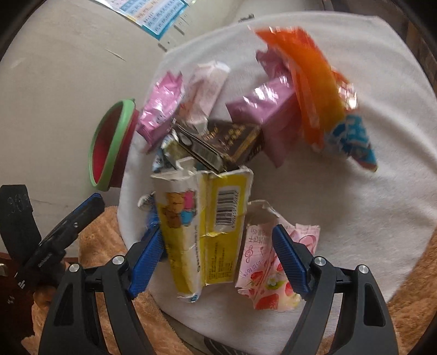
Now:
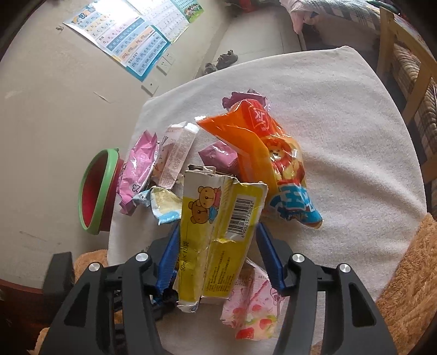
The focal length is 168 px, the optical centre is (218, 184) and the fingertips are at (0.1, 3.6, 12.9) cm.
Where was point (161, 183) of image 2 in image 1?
[190, 118]
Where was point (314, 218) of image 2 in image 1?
[373, 159]
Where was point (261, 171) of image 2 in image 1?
[324, 95]
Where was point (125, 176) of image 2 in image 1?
[149, 108]
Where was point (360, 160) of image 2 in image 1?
[401, 116]
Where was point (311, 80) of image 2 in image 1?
[348, 37]
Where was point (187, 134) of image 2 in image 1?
[219, 72]
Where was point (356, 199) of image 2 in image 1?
[400, 152]
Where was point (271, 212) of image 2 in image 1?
[328, 145]
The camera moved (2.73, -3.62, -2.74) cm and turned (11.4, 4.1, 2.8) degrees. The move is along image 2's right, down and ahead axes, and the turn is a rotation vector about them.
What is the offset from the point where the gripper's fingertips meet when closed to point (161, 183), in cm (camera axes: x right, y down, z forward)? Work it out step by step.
Match in image 1: (190, 118)
Lens distortion: too large to triangulate
Estimated depth ≈ 22.2 cm
Right of the camera ≈ -7.8 cm
Down from the camera ≈ -0.2 cm
Offset = (right, down, depth) - fingertips = (-7.8, -0.2, 22.2) - (0.1, 3.6, 12.9) = (-7.9, -3.8, 9.3) cm
Between the fingers? no
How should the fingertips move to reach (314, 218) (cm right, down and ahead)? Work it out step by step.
Match in image 1: (373, 159)
Lens distortion: too large to triangulate
Estimated depth ≈ 12.3 cm
Right of the camera ≈ 8.0 cm
Down from the camera ≈ 2.9 cm
Offset = (right, down, depth) - fingertips = (8.0, 2.9, 12.3) - (0.1, 3.6, 12.9) = (7.9, -0.7, -0.6) cm
Between the fingers? no
